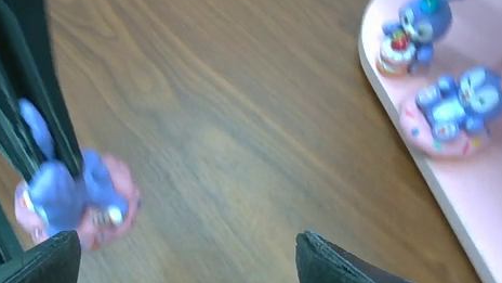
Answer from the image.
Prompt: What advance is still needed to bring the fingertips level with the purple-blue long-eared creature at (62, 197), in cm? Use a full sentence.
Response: The fingertips would draw level with the purple-blue long-eared creature at (62, 197) after a forward move of 1.7 centimetres.

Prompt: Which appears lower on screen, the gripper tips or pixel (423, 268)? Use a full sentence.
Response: Pixel (423, 268) is lower in the picture.

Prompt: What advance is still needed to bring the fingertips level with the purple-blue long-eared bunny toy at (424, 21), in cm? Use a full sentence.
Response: The fingertips would draw level with the purple-blue long-eared bunny toy at (424, 21) after a forward move of 20.2 centimetres.

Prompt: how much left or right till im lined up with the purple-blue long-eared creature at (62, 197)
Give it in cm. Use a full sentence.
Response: Measured sideways from the fingers, the position of the purple-blue long-eared creature at (62, 197) is 4.6 centimetres left.

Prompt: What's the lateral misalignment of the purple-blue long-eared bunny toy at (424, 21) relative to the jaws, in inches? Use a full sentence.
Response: Lining my fingers up with the purple-blue long-eared bunny toy at (424, 21) takes a sideways move of 6.7 inches right.

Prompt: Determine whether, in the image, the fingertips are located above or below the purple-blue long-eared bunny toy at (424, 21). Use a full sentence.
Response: The fingertips appear below the purple-blue long-eared bunny toy at (424, 21) in the image.

